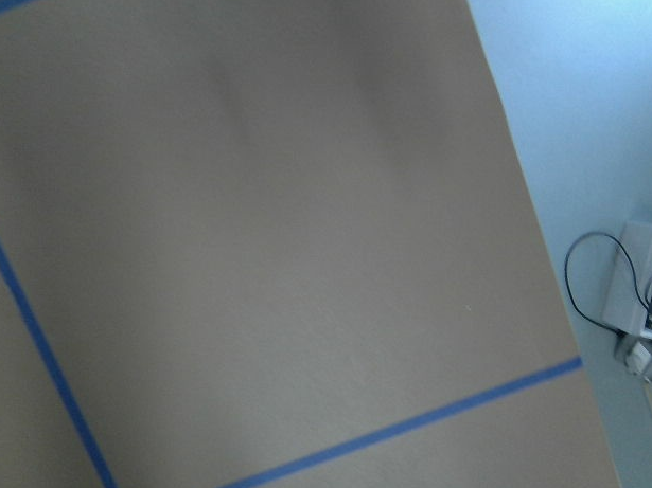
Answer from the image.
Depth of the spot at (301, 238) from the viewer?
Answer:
Approx. 15.5 inches.
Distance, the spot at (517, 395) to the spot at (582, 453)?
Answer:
Approx. 3.0 inches.
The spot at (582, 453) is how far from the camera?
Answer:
Approx. 16.0 inches.
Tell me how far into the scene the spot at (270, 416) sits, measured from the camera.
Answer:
Approx. 15.8 inches.
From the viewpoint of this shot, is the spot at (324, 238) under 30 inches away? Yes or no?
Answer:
Yes.
